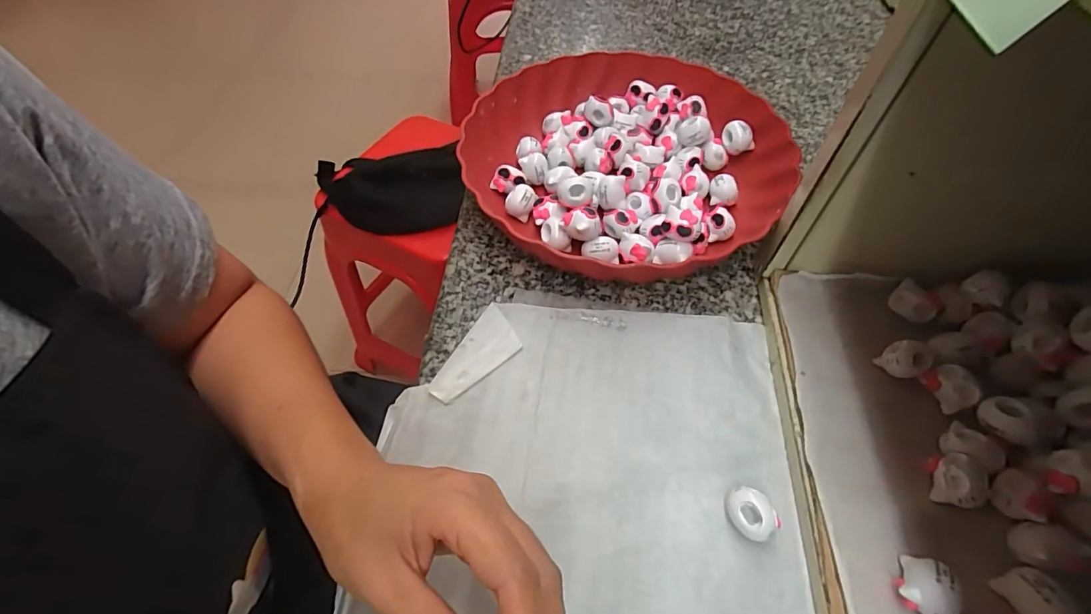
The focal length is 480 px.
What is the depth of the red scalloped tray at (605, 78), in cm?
37.5
